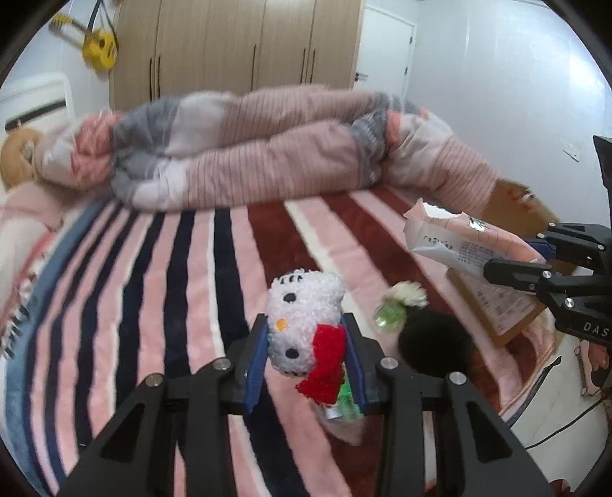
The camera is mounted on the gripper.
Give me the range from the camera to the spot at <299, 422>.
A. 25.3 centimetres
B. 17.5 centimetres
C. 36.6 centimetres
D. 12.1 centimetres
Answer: B.
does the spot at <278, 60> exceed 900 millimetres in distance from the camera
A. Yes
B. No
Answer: A.
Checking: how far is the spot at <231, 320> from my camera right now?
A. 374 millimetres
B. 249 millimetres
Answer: B.
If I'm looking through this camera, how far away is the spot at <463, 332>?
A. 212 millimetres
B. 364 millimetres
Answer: A.
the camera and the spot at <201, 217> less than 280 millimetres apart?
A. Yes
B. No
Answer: B.
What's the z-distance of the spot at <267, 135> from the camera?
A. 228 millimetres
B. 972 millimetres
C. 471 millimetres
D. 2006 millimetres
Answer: C.
